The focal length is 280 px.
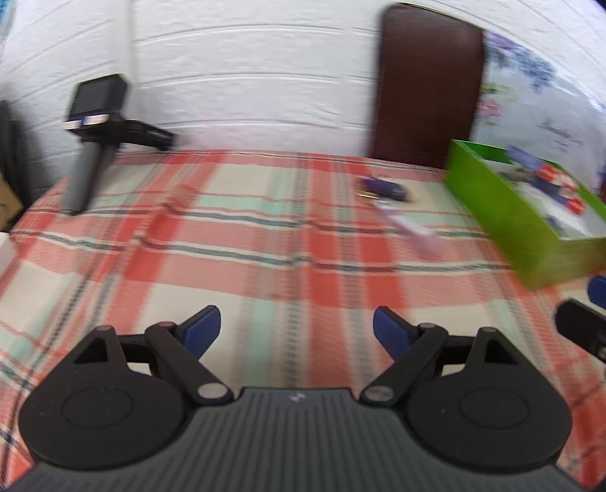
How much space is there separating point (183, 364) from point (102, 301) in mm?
160

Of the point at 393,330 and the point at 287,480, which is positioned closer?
the point at 287,480

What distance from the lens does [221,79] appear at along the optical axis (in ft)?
1.150

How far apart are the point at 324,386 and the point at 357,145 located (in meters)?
0.362

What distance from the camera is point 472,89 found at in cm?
31.5

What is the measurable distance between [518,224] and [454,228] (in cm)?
7.4

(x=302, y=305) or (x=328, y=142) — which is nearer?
(x=302, y=305)

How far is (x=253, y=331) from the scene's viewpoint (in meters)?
0.177

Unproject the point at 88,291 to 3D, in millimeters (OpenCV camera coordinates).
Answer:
(-176, 39, 190)

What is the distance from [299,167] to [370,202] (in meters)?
0.112

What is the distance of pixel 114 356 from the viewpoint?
71 millimetres

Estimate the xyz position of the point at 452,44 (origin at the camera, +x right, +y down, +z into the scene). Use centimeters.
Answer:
(22.1, -28.5, 27.9)

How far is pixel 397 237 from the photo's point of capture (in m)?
0.257

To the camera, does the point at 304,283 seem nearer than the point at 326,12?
Yes

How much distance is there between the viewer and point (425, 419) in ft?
0.157

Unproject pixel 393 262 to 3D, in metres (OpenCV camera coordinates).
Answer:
(0.083, 0.015, 0.233)

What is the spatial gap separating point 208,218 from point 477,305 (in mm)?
255

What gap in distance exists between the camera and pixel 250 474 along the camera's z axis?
0.037 meters

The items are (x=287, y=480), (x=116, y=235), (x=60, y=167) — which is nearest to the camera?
(x=287, y=480)

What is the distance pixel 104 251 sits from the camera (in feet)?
0.740

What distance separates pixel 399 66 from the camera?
31.7 centimetres

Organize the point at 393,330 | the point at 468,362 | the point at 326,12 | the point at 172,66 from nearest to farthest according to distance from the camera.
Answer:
the point at 468,362, the point at 393,330, the point at 326,12, the point at 172,66

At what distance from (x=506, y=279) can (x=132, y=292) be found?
33.0cm
